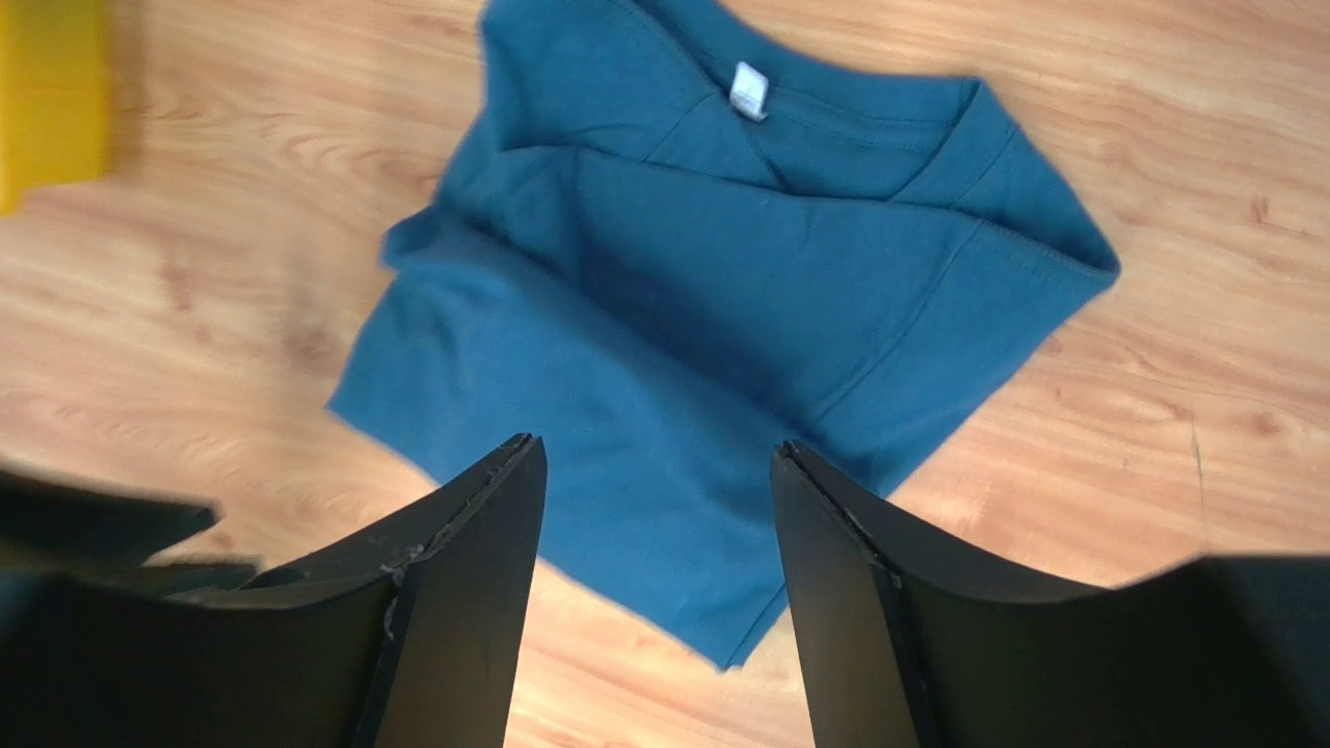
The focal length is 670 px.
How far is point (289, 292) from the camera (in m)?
0.355
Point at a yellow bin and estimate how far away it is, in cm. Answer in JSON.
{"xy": [34, 110], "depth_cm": 31.0}
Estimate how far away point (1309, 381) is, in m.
0.250
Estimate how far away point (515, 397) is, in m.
0.288
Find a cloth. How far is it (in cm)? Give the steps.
Pixel: (703, 284)
Endpoints: (475, 121), (940, 442)
Span in pixels = √((940 - 475)² + (442 - 121)²) = 565 px
True span ≈ 24.2 cm
Distance = focal length × true span / span in pixels = 670 × 24.2 / 565 = 28.7 cm
